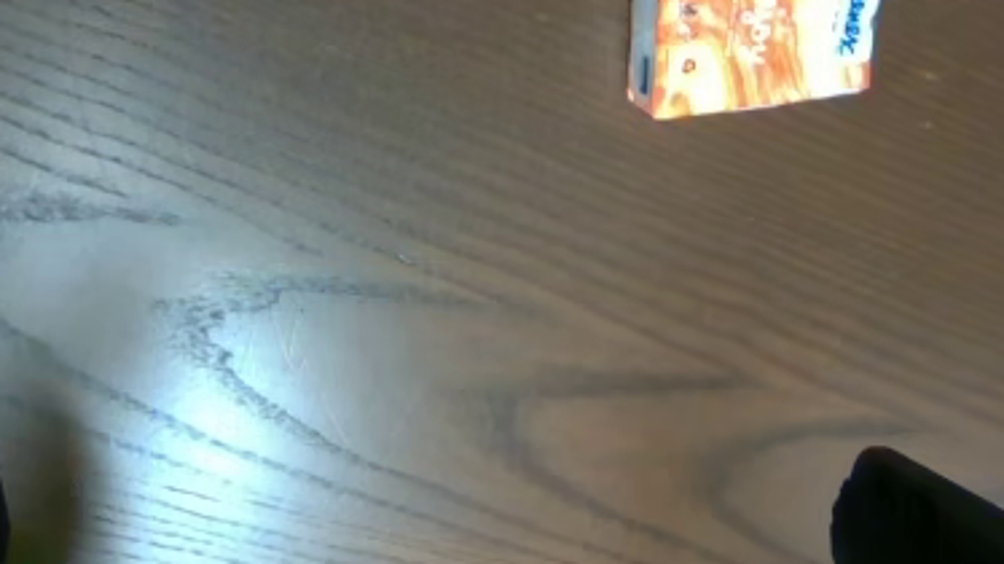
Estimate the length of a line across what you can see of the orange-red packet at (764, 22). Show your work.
Physical size ≈ 7.4 cm
Opposite edges: (635, 26), (874, 20)
Size in pixels = √((874 − 635)² + (26 − 20)²) = 239 px
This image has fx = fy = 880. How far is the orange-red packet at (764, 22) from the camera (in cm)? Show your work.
Depth = focal length × physical size ÷ size in pixels = 880 × 7.4 ÷ 239 = 27.2 cm
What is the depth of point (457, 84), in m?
0.281
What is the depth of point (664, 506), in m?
0.346
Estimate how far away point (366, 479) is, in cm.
32.0
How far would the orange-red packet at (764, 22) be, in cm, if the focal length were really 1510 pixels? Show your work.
Depth = focal length × physical size ÷ size in pixels = 1510 × 7.4 ÷ 239 = 46.8 cm
